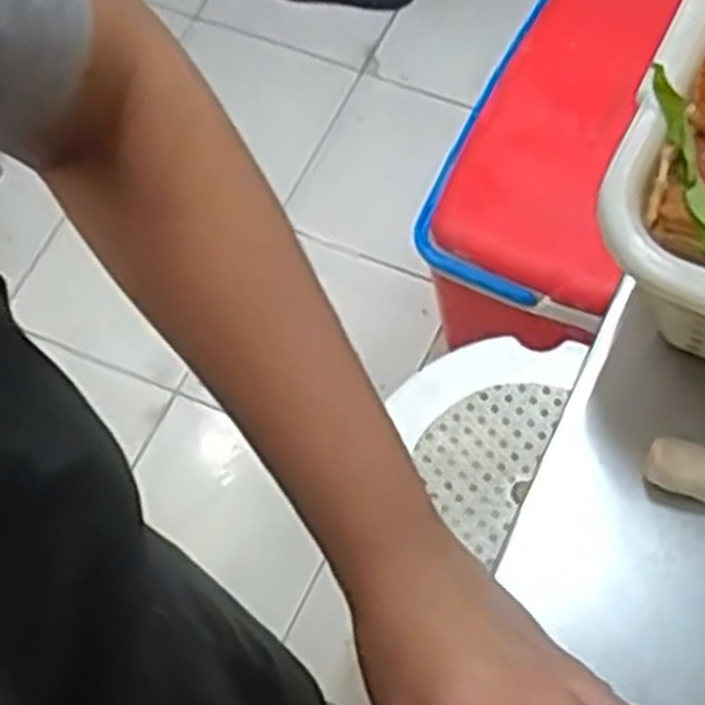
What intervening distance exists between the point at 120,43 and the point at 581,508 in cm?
28.6

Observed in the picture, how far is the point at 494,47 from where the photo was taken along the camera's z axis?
64.56 inches

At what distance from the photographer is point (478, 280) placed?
109.3cm

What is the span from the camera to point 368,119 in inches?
65.11

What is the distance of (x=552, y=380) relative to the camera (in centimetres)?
91.9

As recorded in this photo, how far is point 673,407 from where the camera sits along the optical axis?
506 mm

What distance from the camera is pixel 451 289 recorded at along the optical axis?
1118mm

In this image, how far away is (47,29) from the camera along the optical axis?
1.045 ft

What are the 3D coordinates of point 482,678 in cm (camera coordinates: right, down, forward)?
(5.1, 12.7, 38.2)

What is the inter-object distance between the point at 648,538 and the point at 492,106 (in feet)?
2.52

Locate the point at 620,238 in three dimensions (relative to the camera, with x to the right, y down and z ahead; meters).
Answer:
(0.110, -0.046, 0.417)

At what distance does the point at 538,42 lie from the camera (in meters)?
1.18

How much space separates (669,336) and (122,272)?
10.52 inches

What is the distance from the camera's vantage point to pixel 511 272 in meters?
1.07

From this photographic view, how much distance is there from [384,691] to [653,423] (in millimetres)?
205

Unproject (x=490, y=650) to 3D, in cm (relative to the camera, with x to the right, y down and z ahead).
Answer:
(5.5, 11.8, 38.6)
